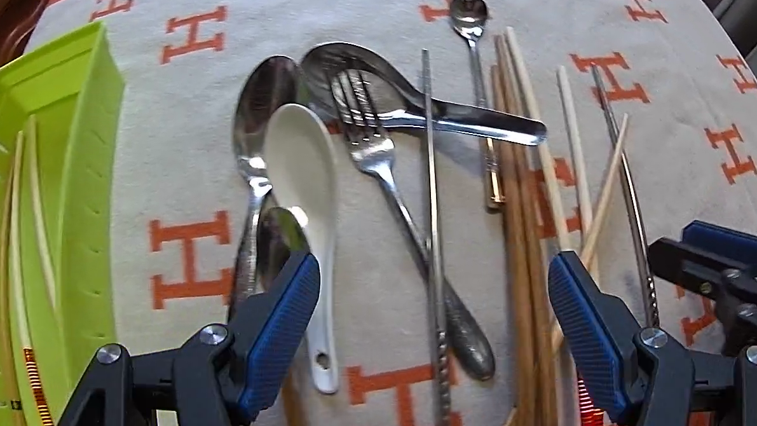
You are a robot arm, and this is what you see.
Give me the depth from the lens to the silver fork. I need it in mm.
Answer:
192
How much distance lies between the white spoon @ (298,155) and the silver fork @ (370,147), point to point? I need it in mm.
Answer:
37
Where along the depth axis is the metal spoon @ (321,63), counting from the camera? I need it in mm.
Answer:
188
